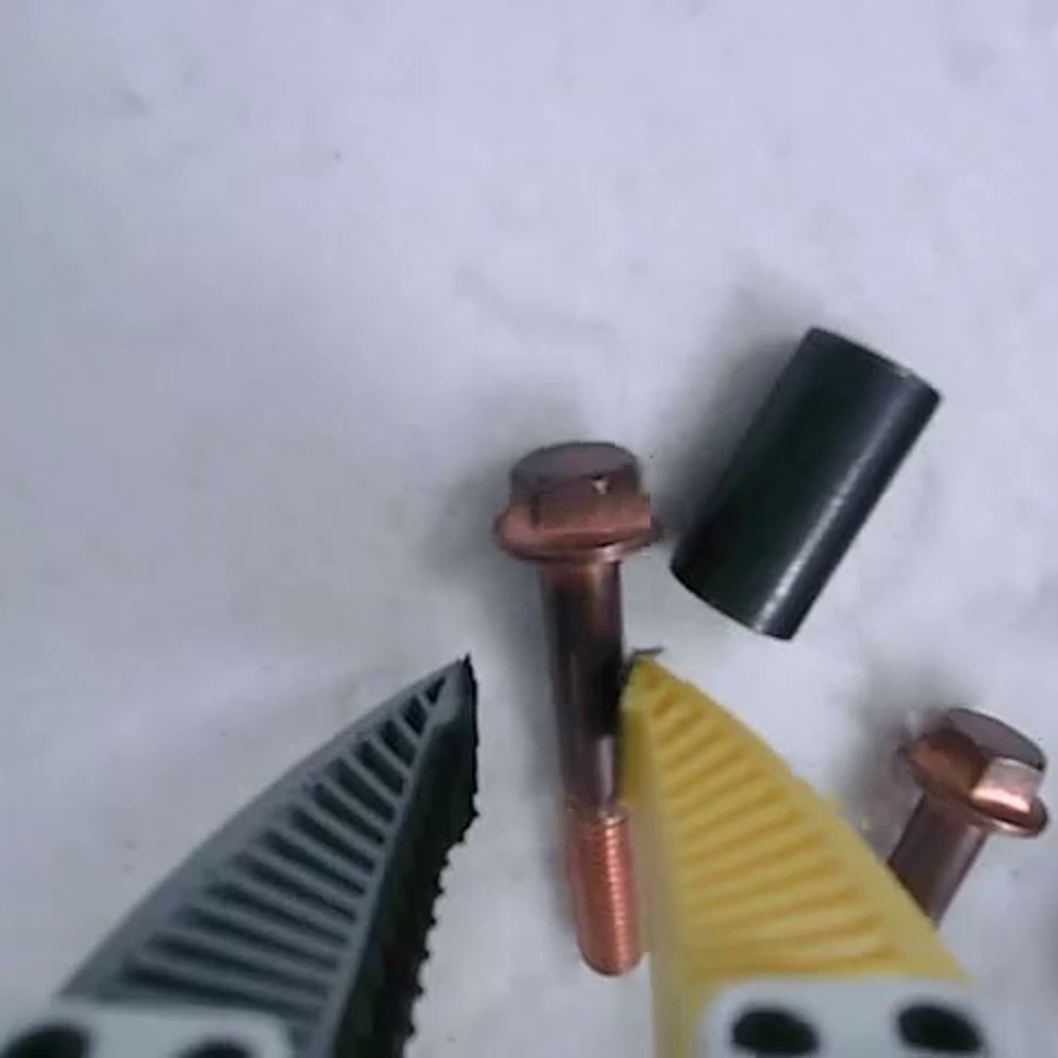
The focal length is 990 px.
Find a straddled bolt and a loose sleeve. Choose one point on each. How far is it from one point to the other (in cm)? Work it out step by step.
Straddled bolt: at (587, 664), depth ≈ 13.7 cm
Loose sleeve: at (807, 514), depth ≈ 13.2 cm
Difference in the image plane ≈ 3.6 cm
Depth difference = 13.7 − 13.2 = 0.5 cm
Straight-line distance = √(difference in the image plane² + depth difference²) = √(3.6² + 0.5²) = 3.6 cm
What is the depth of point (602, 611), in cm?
13.5
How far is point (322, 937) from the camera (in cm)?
8.8
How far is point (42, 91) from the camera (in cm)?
12.9
